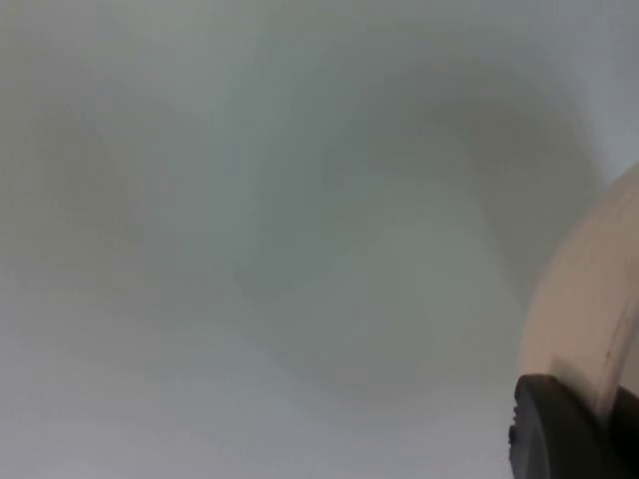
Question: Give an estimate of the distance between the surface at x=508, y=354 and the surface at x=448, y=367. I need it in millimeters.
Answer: 26 mm

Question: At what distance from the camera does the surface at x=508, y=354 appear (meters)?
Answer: 0.248 m

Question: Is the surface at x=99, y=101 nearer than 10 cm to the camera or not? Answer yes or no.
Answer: no

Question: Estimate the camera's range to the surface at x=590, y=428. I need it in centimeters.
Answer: 9.5 cm

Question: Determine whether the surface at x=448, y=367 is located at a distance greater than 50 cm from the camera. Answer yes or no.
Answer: no

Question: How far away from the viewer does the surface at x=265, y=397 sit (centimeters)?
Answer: 23.3 cm

